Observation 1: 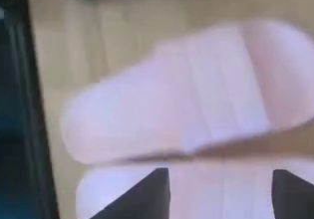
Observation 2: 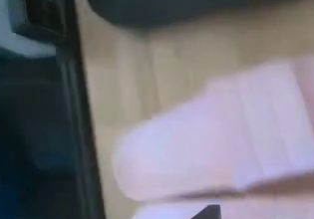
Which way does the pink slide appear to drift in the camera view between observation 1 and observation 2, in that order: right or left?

right

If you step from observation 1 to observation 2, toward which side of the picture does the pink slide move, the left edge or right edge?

right edge

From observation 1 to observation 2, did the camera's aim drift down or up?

up

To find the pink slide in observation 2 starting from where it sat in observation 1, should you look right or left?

right

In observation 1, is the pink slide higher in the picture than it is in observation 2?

yes

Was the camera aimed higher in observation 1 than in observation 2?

no

